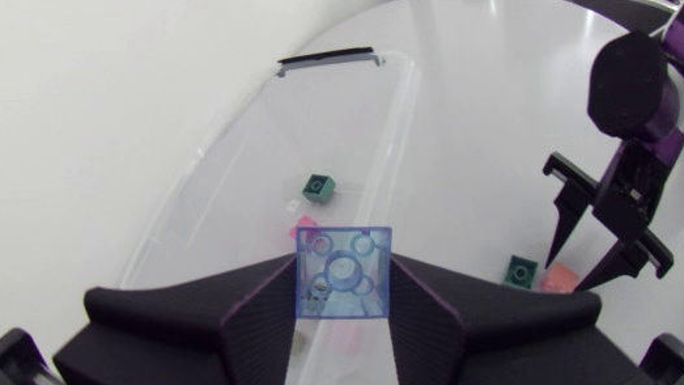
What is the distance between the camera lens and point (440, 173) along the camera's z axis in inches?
14.35

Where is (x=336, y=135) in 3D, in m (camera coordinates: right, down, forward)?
(-0.006, -0.066, 0.342)

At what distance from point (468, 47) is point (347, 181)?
0.375 metres

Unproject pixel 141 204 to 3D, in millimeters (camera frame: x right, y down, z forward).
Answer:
(-371, 27, 461)

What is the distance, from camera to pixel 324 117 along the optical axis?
0.324m

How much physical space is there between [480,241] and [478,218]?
30 millimetres

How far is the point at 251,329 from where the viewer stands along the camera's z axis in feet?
0.181

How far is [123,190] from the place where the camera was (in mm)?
423

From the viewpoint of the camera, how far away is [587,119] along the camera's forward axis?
0.324 m

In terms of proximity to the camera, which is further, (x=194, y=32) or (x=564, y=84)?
(x=194, y=32)

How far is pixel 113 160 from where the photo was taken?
0.394 m

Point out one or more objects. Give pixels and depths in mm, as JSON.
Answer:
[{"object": "blue brick", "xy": [344, 273], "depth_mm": 99}]

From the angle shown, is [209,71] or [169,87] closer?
[169,87]

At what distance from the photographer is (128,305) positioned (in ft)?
0.129

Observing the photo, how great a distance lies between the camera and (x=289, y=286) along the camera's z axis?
89 mm

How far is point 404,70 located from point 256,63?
1.668 feet

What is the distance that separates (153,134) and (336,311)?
0.514m

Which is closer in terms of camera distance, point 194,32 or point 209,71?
point 194,32
